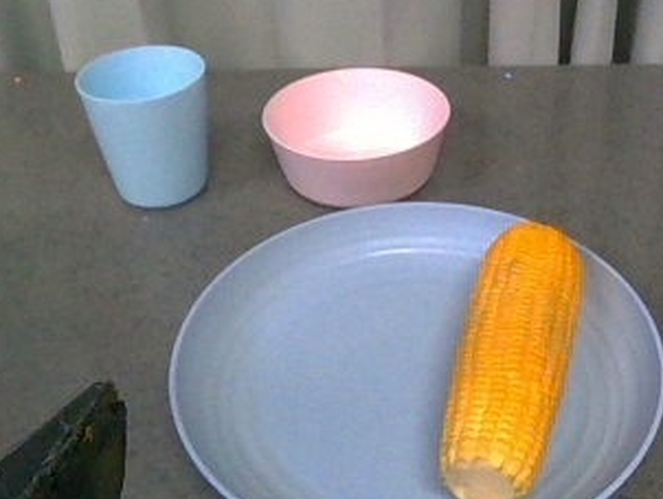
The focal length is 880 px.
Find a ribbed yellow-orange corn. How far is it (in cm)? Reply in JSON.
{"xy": [525, 304], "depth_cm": 39.5}
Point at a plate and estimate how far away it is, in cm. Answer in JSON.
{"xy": [315, 350], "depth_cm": 43.6}
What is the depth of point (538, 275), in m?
0.411
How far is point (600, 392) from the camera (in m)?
0.400
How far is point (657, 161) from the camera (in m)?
0.596
